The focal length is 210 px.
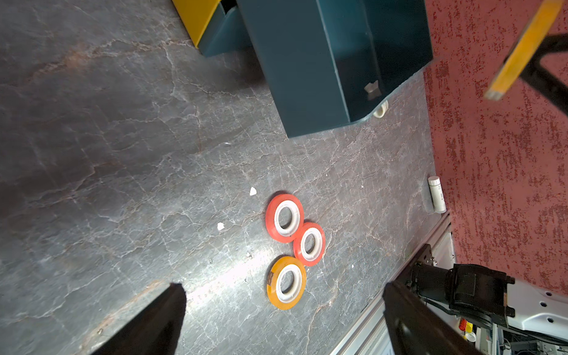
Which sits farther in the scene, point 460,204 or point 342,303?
point 460,204

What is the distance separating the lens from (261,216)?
235mm

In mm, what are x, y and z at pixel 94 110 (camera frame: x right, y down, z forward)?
(-140, -47, 152)

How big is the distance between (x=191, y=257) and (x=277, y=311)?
4.80 inches

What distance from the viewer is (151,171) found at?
172 millimetres

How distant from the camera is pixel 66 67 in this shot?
0.14 metres

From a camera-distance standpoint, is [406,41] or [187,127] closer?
[187,127]

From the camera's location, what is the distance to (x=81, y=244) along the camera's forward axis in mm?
145

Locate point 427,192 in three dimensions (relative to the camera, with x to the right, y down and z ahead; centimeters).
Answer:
(38.5, 3.7, 55.5)

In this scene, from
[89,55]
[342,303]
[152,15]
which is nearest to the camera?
[89,55]

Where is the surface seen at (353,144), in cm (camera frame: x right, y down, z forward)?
(12.0, -5.4, 35.5)

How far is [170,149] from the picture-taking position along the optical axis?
0.596 ft

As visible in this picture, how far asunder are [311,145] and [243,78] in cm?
12.1

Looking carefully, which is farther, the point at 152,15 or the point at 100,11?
the point at 152,15

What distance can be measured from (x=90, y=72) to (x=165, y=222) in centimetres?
11.8

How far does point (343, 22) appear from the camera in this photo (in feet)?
0.72

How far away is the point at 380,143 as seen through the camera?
411mm

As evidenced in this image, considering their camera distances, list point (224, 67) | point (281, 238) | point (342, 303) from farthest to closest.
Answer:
point (342, 303)
point (281, 238)
point (224, 67)

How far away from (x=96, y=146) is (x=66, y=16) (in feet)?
0.29

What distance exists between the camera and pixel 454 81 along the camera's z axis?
0.58 m

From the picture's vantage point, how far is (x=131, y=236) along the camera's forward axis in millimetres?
162

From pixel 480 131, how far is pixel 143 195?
77.1 cm

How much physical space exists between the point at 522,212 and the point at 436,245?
0.721 ft
